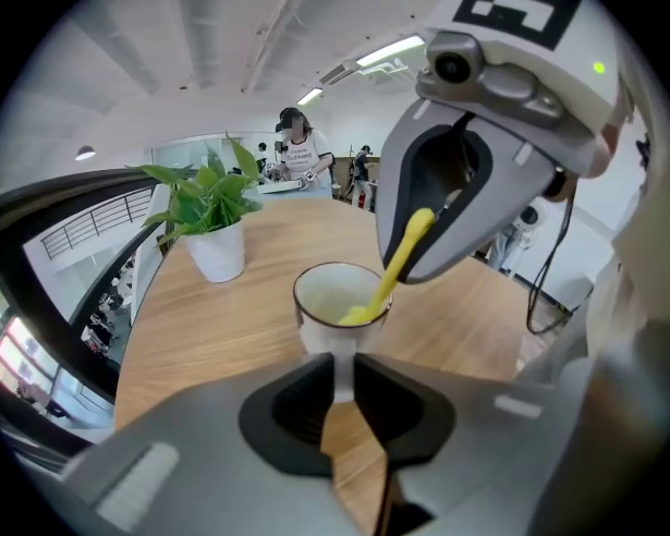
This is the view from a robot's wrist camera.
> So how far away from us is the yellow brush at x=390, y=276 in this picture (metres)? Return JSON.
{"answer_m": 0.094}
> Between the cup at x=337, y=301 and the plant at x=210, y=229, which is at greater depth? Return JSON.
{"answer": "plant"}
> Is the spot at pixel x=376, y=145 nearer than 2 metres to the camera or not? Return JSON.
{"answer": false}
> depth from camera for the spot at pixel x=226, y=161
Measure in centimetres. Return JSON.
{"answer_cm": 382.5}
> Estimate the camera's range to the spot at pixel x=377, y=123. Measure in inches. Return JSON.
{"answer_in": 127.2}
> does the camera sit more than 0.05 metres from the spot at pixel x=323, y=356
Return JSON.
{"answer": true}
